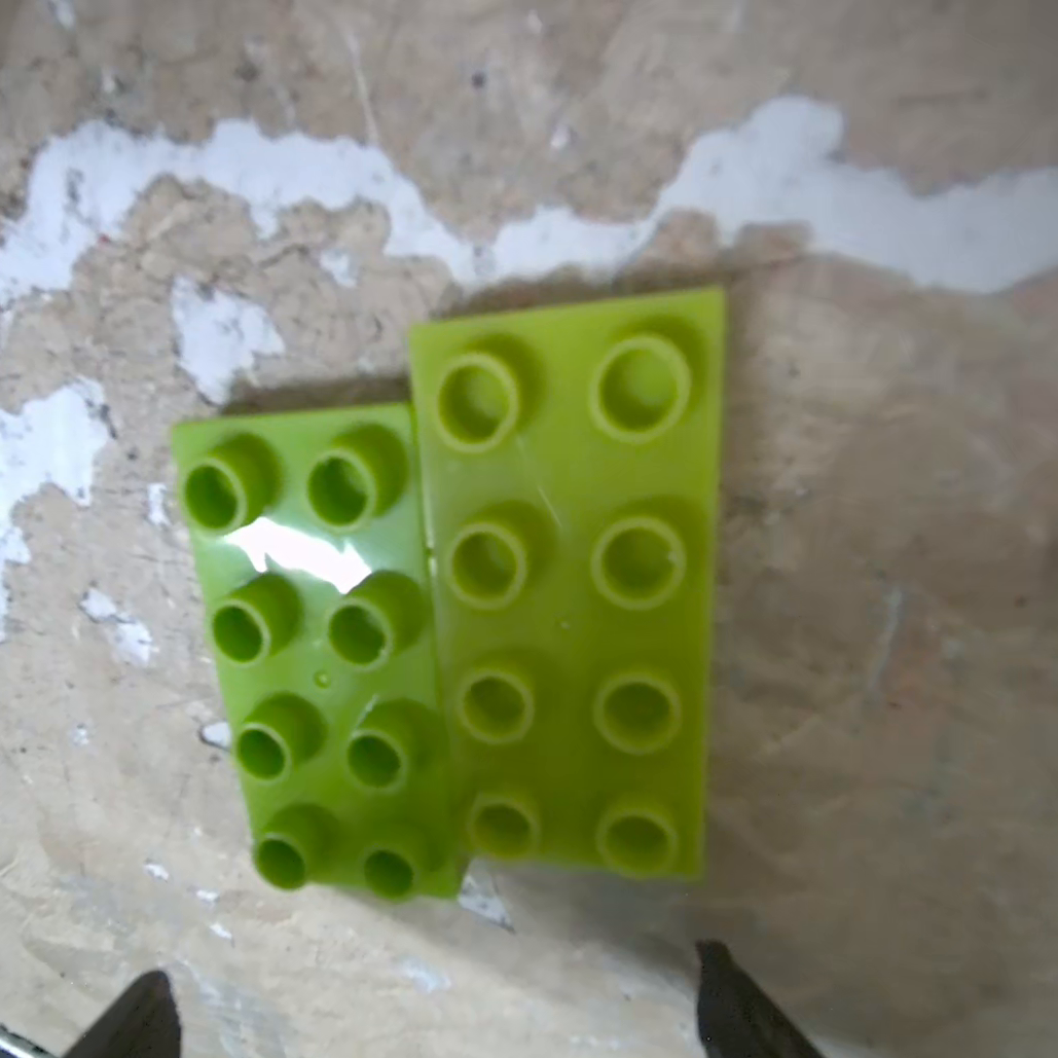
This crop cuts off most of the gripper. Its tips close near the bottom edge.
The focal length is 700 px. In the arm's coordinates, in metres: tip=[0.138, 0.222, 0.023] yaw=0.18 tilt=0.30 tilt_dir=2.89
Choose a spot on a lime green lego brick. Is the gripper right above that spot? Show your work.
Lime green lego brick: at (572, 404)
Spot straight below the gripper: (467, 917)
Offset right in the image ≈ 0.014 m
Offset up in the image ≈ 0.075 m
Image right, in the arm's axes = (cos(yaw), sin(yaw)) = (cos(0.18), sin(0.18)) = (0.984, 0.179)
Image up, in the arm's axes = (-sin(yaw), cos(yaw)) = (-0.179, 0.984)
Move = offset right · image right + offset up · image up = 0.014 · (0.984, 0.179) + 0.075 · (-0.179, 0.984) = (0.000, 0.076) m
Target = tip + move = (0.138, 0.222) + (0.000, 0.076) = (0.138, 0.298) m
Length of the move = √(0.000² + 0.076²) = 0.076 m
Lined up (within 0.02 m)? 0.076 ≥ 0.02, so no
